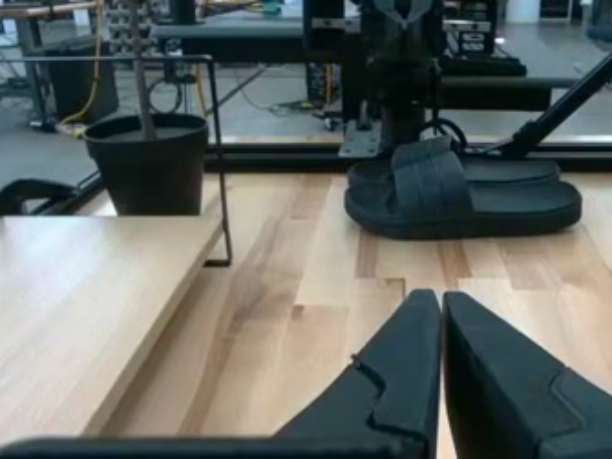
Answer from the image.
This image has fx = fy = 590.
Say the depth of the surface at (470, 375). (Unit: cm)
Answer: 7.9 cm.
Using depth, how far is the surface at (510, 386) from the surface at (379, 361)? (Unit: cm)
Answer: 1.7 cm.
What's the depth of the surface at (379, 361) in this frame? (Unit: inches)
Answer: 3.0 in.
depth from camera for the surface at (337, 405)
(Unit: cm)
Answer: 6.5 cm.
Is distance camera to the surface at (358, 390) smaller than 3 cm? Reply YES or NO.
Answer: NO.
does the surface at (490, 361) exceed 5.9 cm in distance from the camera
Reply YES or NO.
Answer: YES.
